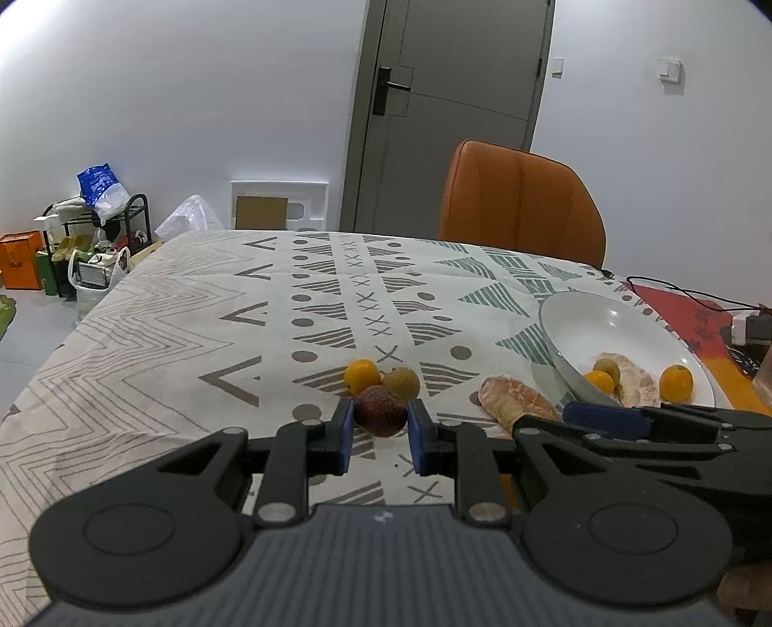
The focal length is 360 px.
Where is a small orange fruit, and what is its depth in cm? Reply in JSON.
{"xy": [362, 376], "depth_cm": 22.9}
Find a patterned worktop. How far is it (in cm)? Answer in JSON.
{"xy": [270, 309], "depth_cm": 30.5}
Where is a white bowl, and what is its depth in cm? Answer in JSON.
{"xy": [594, 318], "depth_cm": 34.1}
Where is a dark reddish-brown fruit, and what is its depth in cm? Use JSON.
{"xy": [380, 409], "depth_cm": 14.4}
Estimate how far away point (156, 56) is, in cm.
104.3
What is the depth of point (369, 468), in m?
0.193
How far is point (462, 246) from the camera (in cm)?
50.9
